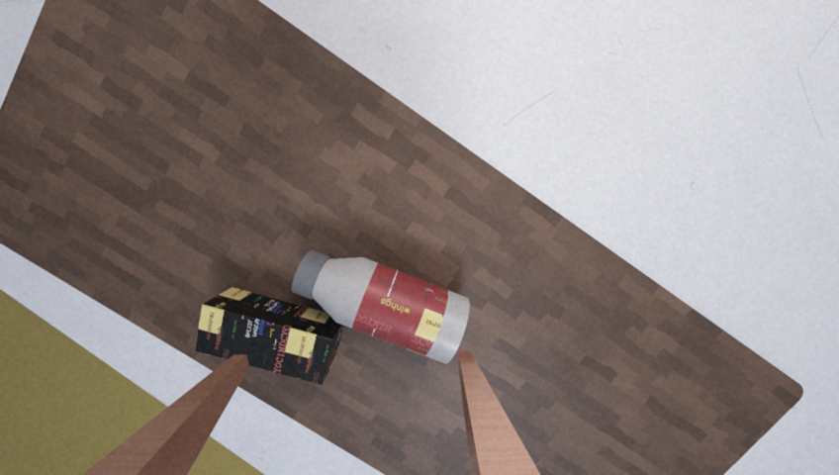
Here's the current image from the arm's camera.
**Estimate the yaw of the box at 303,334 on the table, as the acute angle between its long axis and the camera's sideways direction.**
15 degrees

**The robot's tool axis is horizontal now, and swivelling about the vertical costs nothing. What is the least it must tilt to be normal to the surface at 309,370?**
90 degrees

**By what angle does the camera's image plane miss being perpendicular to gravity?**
10 degrees

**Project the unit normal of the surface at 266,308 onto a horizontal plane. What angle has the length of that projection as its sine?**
90 degrees

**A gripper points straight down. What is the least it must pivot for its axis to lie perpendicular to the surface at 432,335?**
1 degree

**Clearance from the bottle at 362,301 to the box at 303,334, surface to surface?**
0.9cm

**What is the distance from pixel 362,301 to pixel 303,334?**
5.0cm

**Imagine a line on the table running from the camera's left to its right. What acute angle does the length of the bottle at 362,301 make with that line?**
22 degrees

